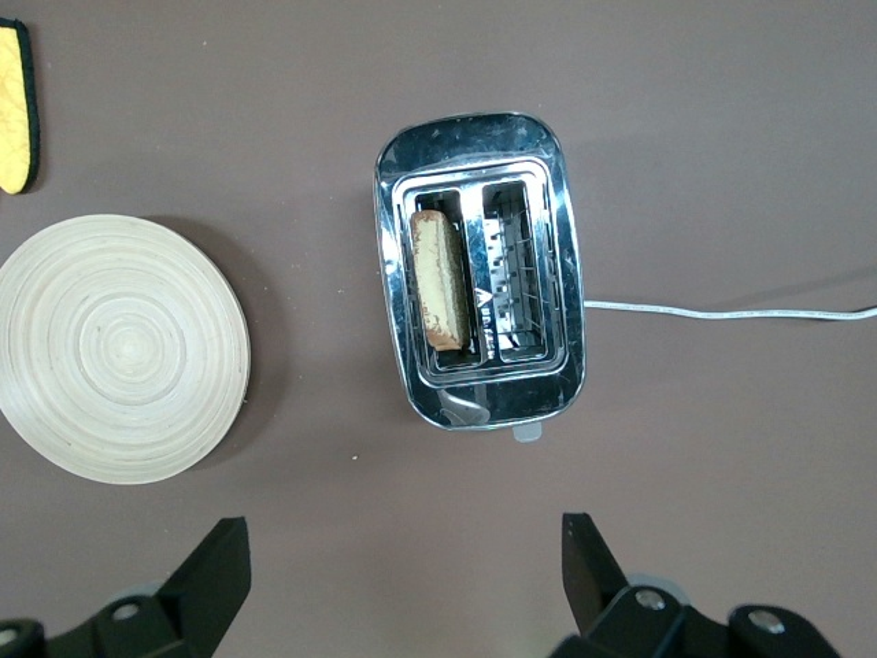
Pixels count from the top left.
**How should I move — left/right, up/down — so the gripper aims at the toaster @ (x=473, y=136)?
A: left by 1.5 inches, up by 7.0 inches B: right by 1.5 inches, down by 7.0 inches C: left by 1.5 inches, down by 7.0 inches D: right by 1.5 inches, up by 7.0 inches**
D

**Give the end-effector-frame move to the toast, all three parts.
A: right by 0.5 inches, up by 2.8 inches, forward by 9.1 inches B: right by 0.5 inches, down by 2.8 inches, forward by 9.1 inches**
A

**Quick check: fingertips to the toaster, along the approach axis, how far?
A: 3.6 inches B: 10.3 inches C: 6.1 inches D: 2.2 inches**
B

